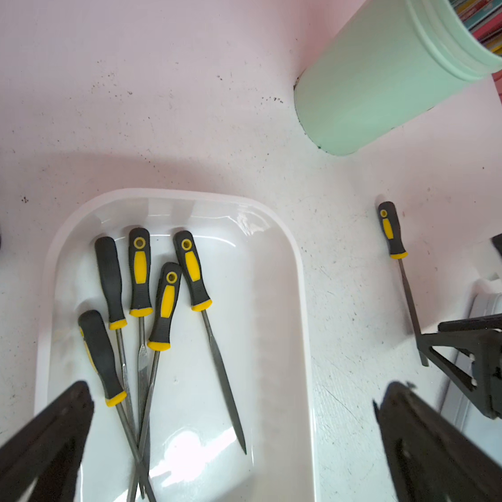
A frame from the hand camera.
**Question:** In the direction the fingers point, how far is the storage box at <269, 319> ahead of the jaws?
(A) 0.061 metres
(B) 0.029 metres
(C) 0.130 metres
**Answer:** (C) 0.130 metres

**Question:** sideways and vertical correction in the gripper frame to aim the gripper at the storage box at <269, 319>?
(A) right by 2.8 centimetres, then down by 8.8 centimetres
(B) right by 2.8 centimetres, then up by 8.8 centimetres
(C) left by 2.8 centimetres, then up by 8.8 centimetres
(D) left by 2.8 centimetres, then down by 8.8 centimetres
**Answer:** (A) right by 2.8 centimetres, then down by 8.8 centimetres

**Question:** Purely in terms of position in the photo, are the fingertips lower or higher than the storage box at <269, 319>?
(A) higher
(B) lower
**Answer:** (B) lower

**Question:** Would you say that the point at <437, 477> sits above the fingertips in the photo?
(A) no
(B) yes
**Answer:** (A) no

